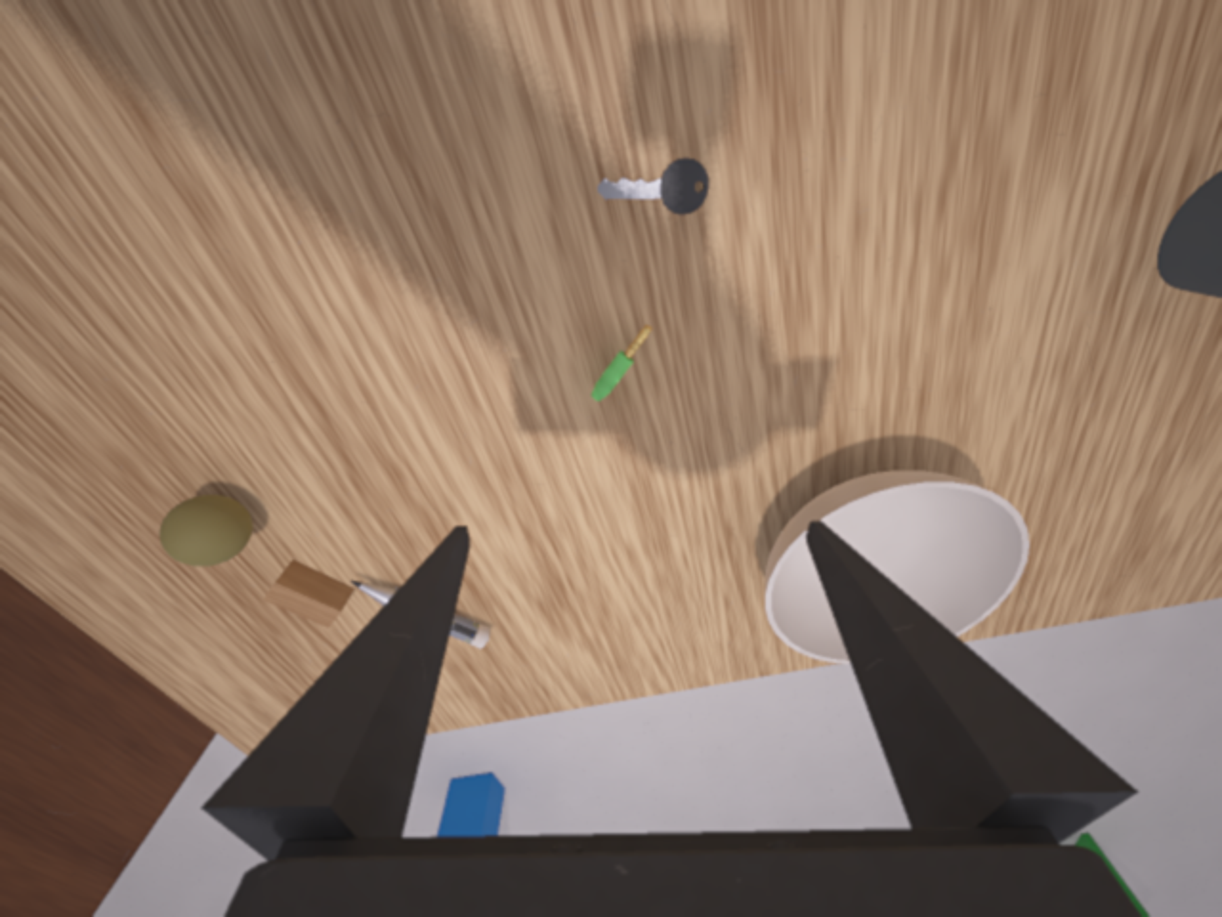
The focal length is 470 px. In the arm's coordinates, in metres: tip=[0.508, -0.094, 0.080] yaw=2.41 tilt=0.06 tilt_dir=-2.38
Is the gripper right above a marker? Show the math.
Marker: at (461, 625)
Spot straight below the gripper: (624, 391)
Offset right in the image ≈ -0.110 m
Offset up in the image ≈ -0.168 m
Image right, in the arm's axes = (cos(yaw), sin(yaw)) = (cos(2.41), sin(2.41)) = (-0.744, 0.668)
Image up, in the arm's axes = (-sin(yaw), cos(yaw)) = (-0.668, -0.744)
Move = offset right × image right + offset up × image up = -0.110 × (-0.744, 0.668) + (-0.168) × (-0.668, -0.744) = (0.194, 0.052) m
New position = tip + move = (0.508, -0.094) + (0.194, 0.052) = (0.702, -0.042) m
Length of the move = √(0.194² + 0.052²) = 0.201 m
Lined up (within 0.02 m)? 0.201 ≥ 0.02, so no
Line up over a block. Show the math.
Block: at (310, 593)
Spot straight below the gripper: (624, 391)
Offset right in the image ≈ -0.196 m
Offset up in the image ≈ -0.128 m
Image right, in the arm's axes = (cos(yaw), sin(yaw)) = (cos(2.41), sin(2.41)) = (-0.744, 0.668)
Image up, in the arm's axes = (-sin(yaw), cos(yaw)) = (-0.668, -0.744)
Move = offset right × image right + offset up × image up = -0.196 × (-0.744, 0.668) + (-0.128) × (-0.668, -0.744) = (0.231, -0.036) m
New position = tip + move = (0.508, -0.094) + (0.231, -0.036) = (0.739, -0.130) m
Length of the move = √(0.231² + (-0.036)²) = 0.234 m
Lined up already (within 0.02 m)? 0.234 ≥ 0.02, so no
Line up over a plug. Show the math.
Plug: at (619, 367)
Spot straight below the gripper: (624, 391)
Offset right in the image ≈ -0.003 m
Offset up in the image ≈ 0.016 m
Image right, in the arm's axes = (cos(yaw), sin(yaw)) = (cos(2.41), sin(2.41)) = (-0.744, 0.668)
Image up, in the arm's axes = (-sin(yaw), cos(yaw)) = (-0.668, -0.744)
Move = offset right × image right + offset up × image up = -0.003 × (-0.744, 0.668) + 0.016 × (-0.668, -0.744) = (-0.008, -0.014) m
New position = tip + move = (0.508, -0.094) + (-0.008, -0.014) = (0.500, -0.108) m
Length of the move = √((-0.008)² + (-0.014)²) = 0.016 m
Lined up already (within 0.02 m)? 0.016 < 0.02, so yes
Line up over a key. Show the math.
Key: at (665, 188)
Spot straight below the gripper: (624, 391)
Offset right in the image ≈ 0.016 m
Offset up in the image ≈ 0.093 m
Image right, in the arm's axes = (cos(yaw), sin(yaw)) = (cos(2.41), sin(2.41)) = (-0.744, 0.668)
Image up, in the arm's axes = (-sin(yaw), cos(yaw)) = (-0.668, -0.744)
Move = offset right × image right + offset up × image up = 0.016 × (-0.744, 0.668) + 0.093 × (-0.668, -0.744) = (-0.074, -0.059) m
New position = tip + move = (0.508, -0.094) + (-0.074, -0.059) = (0.434, -0.153) m
Length of the move = √((-0.074)² + (-0.059)²) = 0.095 m
Lined up already (within 0.02 m)? 0.095 ≥ 0.02, so no
